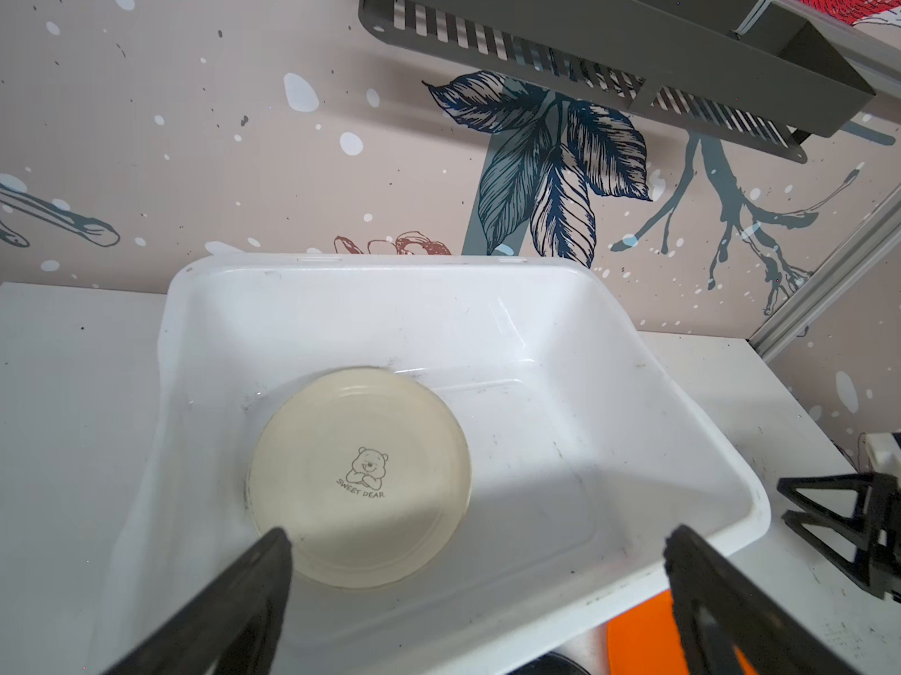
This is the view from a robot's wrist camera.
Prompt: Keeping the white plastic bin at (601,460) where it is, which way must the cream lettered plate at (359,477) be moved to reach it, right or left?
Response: Right.

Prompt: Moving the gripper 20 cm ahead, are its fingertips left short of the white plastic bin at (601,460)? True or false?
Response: True.

